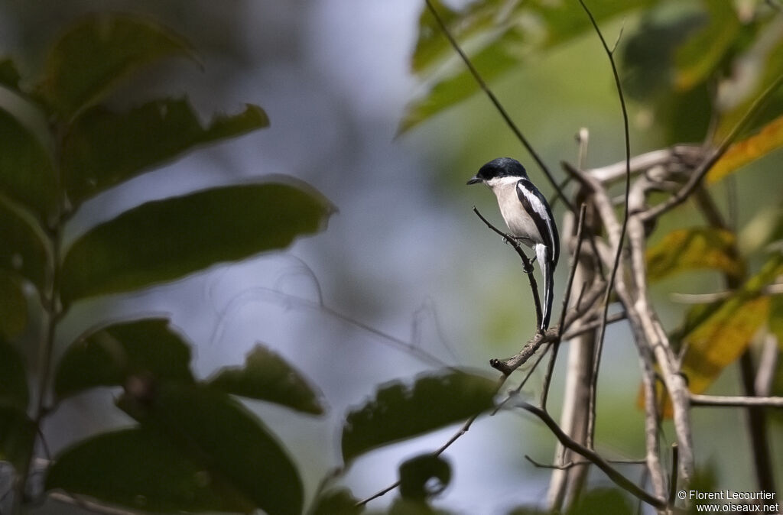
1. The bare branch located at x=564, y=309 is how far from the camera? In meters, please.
Its depth is about 0.787 meters.
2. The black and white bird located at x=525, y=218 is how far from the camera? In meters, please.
Its depth is about 0.824 meters.
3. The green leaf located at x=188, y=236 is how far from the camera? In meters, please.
Its depth is about 0.847 meters.
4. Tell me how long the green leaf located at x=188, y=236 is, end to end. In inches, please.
around 7.1 inches
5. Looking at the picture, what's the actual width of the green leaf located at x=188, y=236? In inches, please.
I'd say 2.0 inches.
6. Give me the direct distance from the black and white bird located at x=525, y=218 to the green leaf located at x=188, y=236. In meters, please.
Straight line: 0.226 meters.
